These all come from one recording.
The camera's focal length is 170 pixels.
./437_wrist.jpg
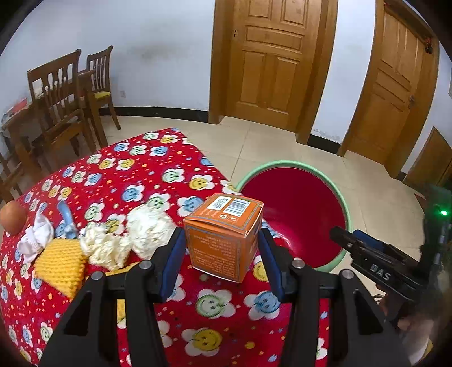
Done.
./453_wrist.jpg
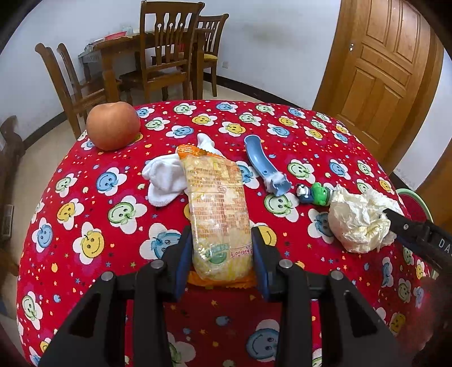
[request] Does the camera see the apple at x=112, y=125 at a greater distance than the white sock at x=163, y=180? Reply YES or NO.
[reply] YES.
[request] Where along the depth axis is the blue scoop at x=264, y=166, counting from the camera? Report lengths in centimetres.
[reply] 18.0cm.
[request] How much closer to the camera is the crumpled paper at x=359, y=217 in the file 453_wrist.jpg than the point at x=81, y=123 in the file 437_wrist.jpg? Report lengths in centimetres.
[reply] 75.8cm.
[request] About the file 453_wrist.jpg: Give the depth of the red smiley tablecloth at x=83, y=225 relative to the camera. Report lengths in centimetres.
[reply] 12.0cm.
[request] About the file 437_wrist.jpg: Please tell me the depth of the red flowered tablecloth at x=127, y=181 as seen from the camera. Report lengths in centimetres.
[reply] 26.5cm.
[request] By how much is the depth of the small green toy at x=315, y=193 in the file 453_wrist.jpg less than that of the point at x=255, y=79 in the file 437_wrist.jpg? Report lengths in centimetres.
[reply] 126.5cm.
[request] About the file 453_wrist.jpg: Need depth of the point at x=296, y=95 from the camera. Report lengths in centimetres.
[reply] 142.5cm.
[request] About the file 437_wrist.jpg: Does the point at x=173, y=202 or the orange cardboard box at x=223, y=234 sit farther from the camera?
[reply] The point at x=173, y=202.
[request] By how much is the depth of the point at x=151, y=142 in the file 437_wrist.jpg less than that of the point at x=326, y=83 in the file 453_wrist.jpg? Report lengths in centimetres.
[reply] 77.6cm.
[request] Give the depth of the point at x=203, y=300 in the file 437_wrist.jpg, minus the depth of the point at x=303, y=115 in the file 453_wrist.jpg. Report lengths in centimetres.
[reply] -16.1cm.
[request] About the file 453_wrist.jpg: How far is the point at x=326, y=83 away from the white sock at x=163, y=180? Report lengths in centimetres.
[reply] 159.5cm.
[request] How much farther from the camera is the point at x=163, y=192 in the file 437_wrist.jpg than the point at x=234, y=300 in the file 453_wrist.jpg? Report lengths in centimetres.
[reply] 14.8cm.
